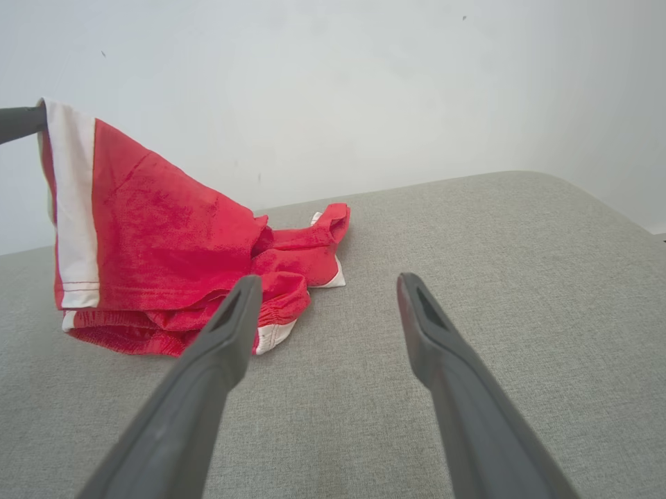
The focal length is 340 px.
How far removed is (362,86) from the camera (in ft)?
1.932

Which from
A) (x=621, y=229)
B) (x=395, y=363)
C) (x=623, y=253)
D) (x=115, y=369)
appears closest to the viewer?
(x=395, y=363)

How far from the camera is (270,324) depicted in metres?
0.256

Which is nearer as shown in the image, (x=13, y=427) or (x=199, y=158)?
(x=13, y=427)

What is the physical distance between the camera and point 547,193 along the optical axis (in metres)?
0.443

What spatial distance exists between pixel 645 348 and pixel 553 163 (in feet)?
1.734

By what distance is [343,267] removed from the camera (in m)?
0.349

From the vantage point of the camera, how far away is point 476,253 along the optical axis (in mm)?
339

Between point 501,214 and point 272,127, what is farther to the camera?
point 272,127

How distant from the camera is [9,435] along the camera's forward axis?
0.245 metres

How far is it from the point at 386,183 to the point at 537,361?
19.35 inches

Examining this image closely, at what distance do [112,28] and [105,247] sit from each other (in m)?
0.500

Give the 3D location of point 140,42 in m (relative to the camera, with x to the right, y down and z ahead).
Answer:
(-0.305, -0.328, 0.554)

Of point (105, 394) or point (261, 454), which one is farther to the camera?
point (105, 394)

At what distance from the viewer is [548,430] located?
194 mm

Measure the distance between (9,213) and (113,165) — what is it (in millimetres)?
691

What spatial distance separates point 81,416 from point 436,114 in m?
0.640

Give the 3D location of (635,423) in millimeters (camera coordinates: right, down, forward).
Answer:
(186, 106, 186)

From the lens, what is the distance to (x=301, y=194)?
26.93 inches

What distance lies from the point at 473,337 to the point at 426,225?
173 millimetres

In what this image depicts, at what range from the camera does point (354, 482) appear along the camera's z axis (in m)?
0.189

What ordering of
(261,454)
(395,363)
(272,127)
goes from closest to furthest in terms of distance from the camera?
(261,454) → (395,363) → (272,127)

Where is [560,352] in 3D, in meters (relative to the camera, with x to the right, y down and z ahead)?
(0.166, 0.075, 0.233)
